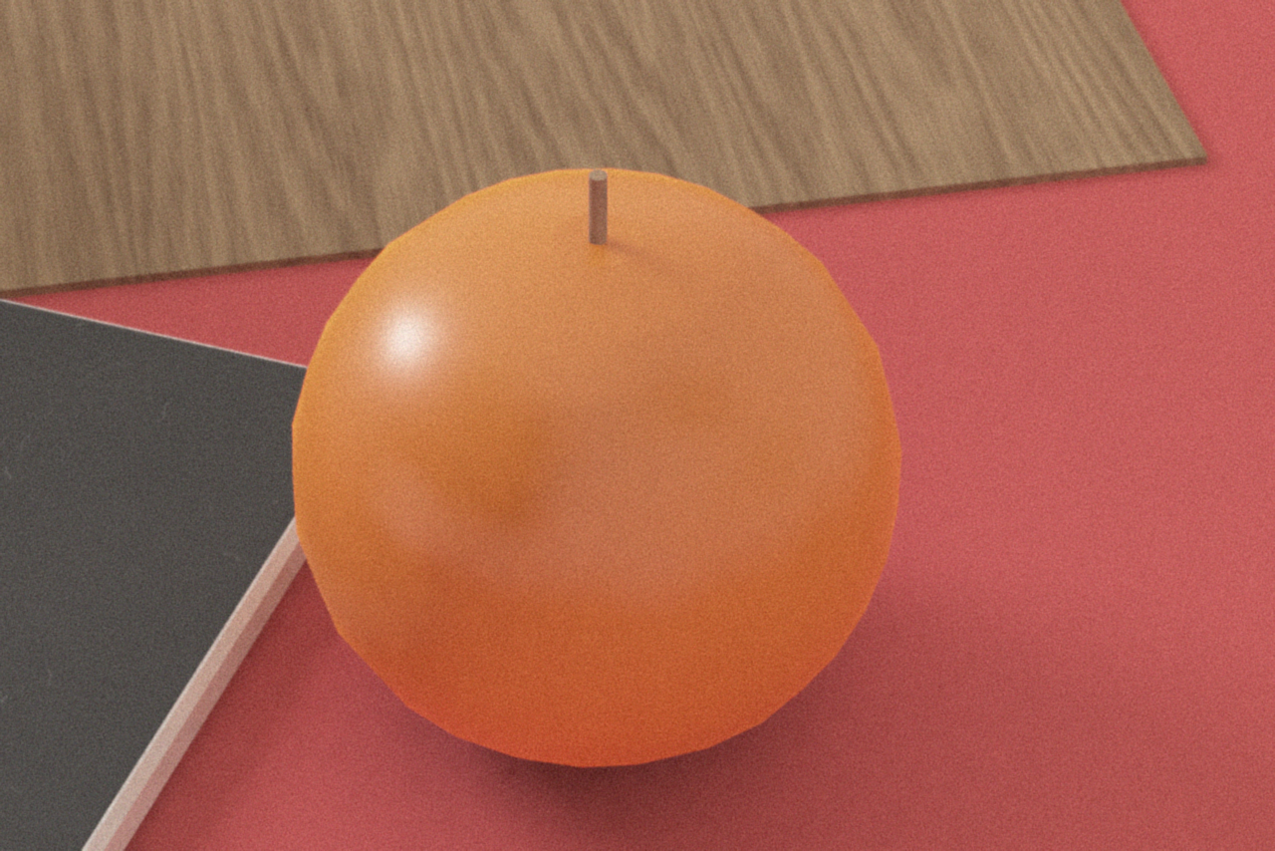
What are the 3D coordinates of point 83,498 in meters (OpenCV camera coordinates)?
(-0.081, 0.011, 0.561)

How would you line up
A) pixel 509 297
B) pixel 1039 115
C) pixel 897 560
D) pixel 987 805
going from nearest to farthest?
pixel 509 297, pixel 987 805, pixel 897 560, pixel 1039 115

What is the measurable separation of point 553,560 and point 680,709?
30 mm

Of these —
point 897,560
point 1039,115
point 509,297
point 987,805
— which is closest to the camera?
point 509,297

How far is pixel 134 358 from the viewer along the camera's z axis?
23.12 inches

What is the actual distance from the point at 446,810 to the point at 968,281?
0.146 meters

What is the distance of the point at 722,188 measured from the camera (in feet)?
2.085

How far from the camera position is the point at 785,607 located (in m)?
0.493

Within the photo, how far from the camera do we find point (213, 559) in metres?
0.550

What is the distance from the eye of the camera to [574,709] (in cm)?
49.4

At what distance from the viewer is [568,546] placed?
481 mm

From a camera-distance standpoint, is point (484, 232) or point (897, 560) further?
point (897, 560)

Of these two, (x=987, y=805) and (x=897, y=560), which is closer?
(x=987, y=805)

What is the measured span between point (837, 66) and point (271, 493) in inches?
6.03

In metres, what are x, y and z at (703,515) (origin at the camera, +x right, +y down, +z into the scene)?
(0.008, 0.011, 0.483)

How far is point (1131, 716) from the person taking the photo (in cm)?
53.9

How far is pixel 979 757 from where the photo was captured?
532 mm

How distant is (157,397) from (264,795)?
8.1cm

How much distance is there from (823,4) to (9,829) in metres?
0.244

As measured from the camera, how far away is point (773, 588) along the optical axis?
49.1 centimetres

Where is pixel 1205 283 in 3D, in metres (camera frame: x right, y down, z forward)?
(0.092, -0.023, 0.619)

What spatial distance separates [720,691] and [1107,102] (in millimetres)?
197

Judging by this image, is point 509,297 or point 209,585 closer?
point 509,297
